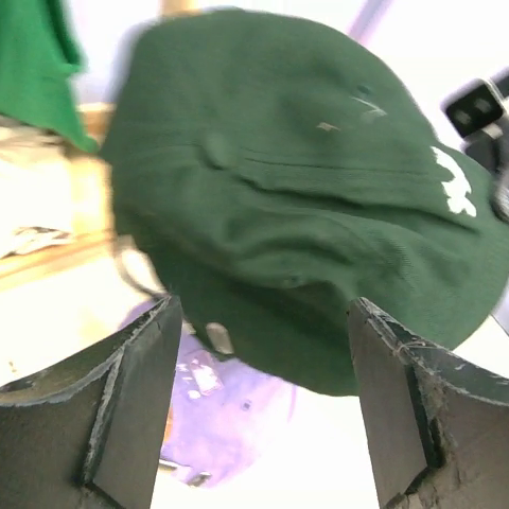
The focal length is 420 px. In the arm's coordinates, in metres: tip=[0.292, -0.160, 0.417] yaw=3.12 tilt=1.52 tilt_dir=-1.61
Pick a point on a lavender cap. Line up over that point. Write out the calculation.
Lavender cap: pixel (226, 414)
Spot straight below the gripper: (176, 433)
Gap right in the image ≈ 0.033 m
Gap up in the image ≈ 0.014 m
Image right, in the arm's axes = (cos(yaw), sin(yaw)) = (cos(3.12), sin(3.12)) = (-1.000, 0.022)
Image up, in the arm's axes = (-sin(yaw), cos(yaw)) = (-0.022, -1.000)
Move = gap right * image right + gap up * image up = 0.033 * (-1.000, 0.022) + 0.014 * (-0.022, -1.000) = (-0.033, -0.013) m
New position = tip + move = (0.292, -0.160) + (-0.033, -0.013) = (0.259, -0.173) m
Length of the move = sqrt((-0.033)^2 + (-0.013)^2) = 0.035 m
Lined up before the move (within 0.02 m)? 0.035 >= 0.02, so no
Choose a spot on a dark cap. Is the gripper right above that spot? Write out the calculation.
Dark cap: pixel (311, 191)
Spot straight below the gripper: (176, 433)
Gap right in the image ≈ 0.010 m
Gap up in the image ≈ 0.039 m
Image right, in the arm's axes = (cos(yaw), sin(yaw)) = (cos(3.12), sin(3.12)) = (-1.000, 0.022)
Image up, in the arm's axes = (-sin(yaw), cos(yaw)) = (-0.022, -1.000)
Move = gap right * image right + gap up * image up = 0.010 * (-1.000, 0.022) + 0.039 * (-0.022, -1.000) = (-0.011, -0.039) m
New position = tip + move = (0.292, -0.160) + (-0.011, -0.039) = (0.281, -0.199) m
Length of the move = sqrt((-0.011)^2 + (-0.039)^2) = 0.041 m
Lined up (within 0.02 m)? 0.041 >= 0.02, so no
